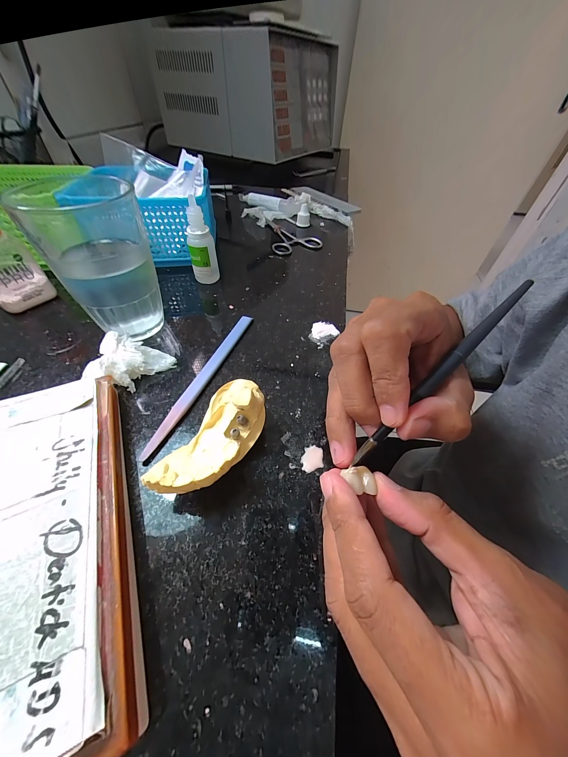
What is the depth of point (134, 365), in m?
0.167
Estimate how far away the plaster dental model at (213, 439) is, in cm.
13.5
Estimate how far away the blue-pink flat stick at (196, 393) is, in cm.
18.3
